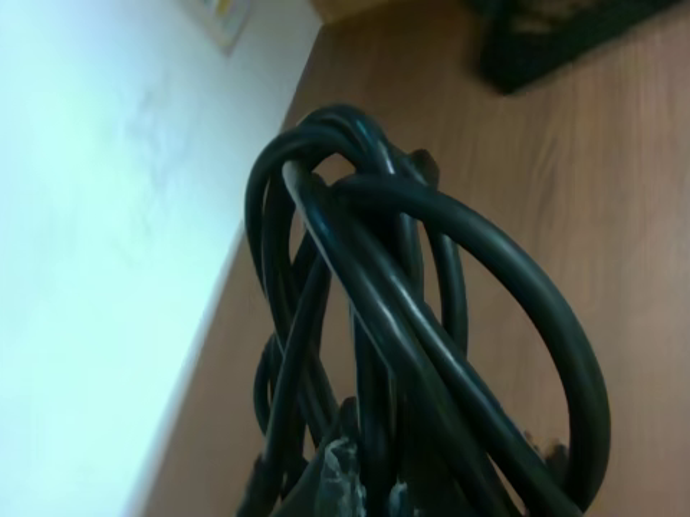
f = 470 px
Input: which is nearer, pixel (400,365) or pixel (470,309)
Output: Pixel (400,365).
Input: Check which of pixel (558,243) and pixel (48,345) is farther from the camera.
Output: Pixel (48,345).
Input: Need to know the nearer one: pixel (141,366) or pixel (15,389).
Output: Pixel (15,389).
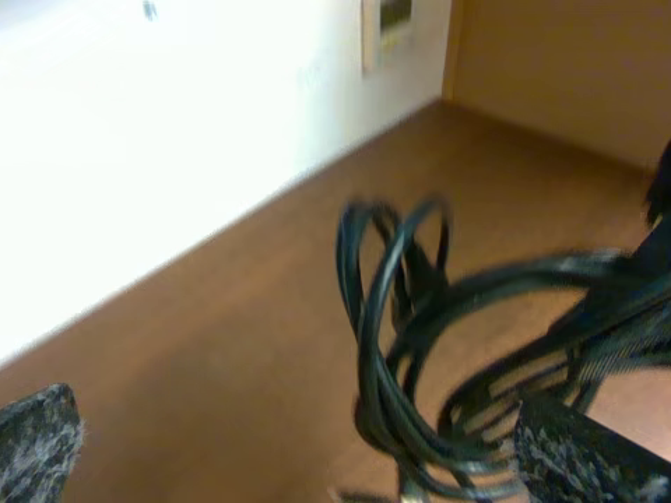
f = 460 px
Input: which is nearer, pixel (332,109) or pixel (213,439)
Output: Pixel (213,439).
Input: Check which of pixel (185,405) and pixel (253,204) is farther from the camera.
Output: Pixel (253,204).
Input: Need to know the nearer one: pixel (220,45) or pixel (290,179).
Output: Pixel (220,45).
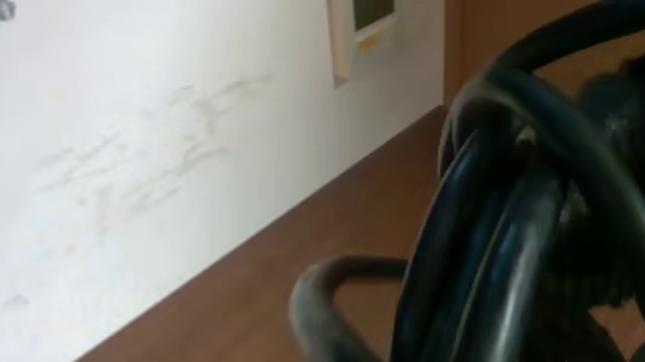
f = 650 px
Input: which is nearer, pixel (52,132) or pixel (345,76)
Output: Pixel (52,132).
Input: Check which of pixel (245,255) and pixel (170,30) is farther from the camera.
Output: Pixel (245,255).
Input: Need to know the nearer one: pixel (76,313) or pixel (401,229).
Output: Pixel (76,313).
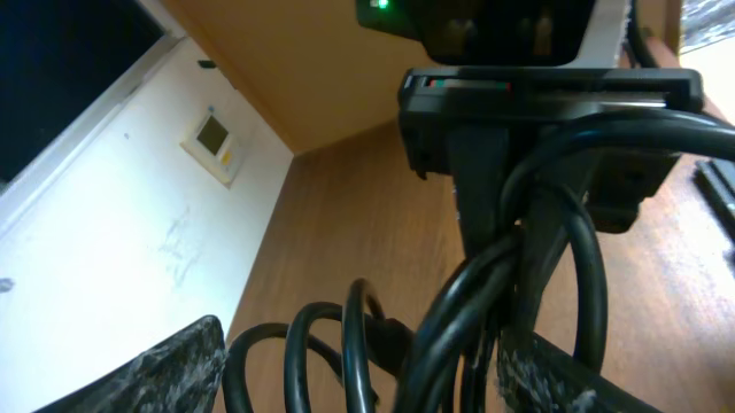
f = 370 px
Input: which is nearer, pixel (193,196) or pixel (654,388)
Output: Pixel (654,388).
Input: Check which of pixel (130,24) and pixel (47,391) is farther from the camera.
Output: Pixel (130,24).
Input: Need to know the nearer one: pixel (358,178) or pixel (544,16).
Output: Pixel (544,16).
